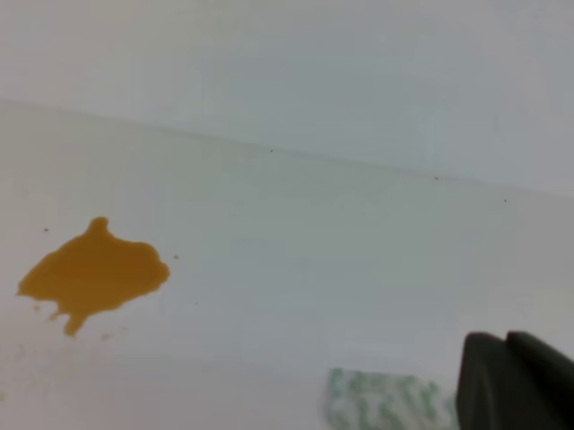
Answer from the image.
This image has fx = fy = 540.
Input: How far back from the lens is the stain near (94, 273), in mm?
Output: 407mm
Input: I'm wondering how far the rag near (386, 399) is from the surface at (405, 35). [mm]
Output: 358mm
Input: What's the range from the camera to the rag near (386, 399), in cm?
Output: 33.8cm
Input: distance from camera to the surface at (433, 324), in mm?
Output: 402mm
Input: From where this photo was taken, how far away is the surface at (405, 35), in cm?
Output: 53.4cm
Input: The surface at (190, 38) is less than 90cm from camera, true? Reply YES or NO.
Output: YES
